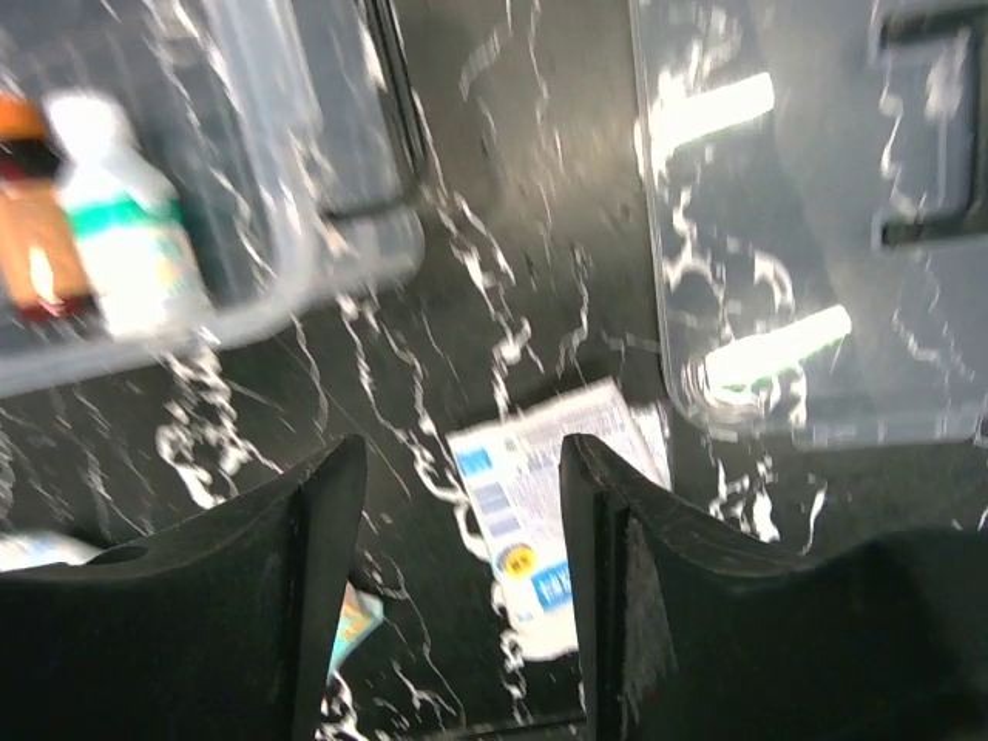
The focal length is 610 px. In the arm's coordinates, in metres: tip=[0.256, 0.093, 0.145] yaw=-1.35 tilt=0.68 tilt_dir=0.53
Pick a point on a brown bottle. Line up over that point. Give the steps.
Brown bottle: pixel (42, 270)
Spot straight below the gripper: (541, 344)
Gap right in the image ≈ -0.219 m
Gap up in the image ≈ 0.032 m
Image right, in the arm's axes = (cos(yaw), sin(yaw)) = (cos(-1.35), sin(-1.35)) = (0.219, -0.976)
Image up, in the arm's axes = (-sin(yaw), cos(yaw)) = (0.976, 0.219)
Move = gap right * image right + gap up * image up = -0.219 * (0.219, -0.976) + 0.032 * (0.976, 0.219) = (-0.017, 0.221) m
Goal = tip + move = (0.256, 0.093) + (-0.017, 0.221) = (0.239, 0.314) m
Distance to move = sqrt((-0.017)^2 + 0.221^2) = 0.222 m
Lined up already (within 0.02 m)? 0.222 >= 0.02, so no
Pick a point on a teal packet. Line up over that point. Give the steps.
Teal packet: pixel (362, 613)
Spot straight below the gripper: (541, 344)
Gap right in the image ≈ -0.087 m
Gap up in the image ≈ -0.142 m
Image right, in the arm's axes = (cos(yaw), sin(yaw)) = (cos(-1.35), sin(-1.35)) = (0.219, -0.976)
Image up, in the arm's axes = (-sin(yaw), cos(yaw)) = (0.976, 0.219)
Move = gap right * image right + gap up * image up = -0.087 * (0.219, -0.976) + (-0.142) * (0.976, 0.219) = (-0.158, 0.054) m
Goal = tip + move = (0.256, 0.093) + (-0.158, 0.054) = (0.098, 0.147) m
Distance to move = sqrt((-0.158)^2 + 0.054^2) = 0.167 m
Lined up already (within 0.02 m)? 0.167 >= 0.02, so no
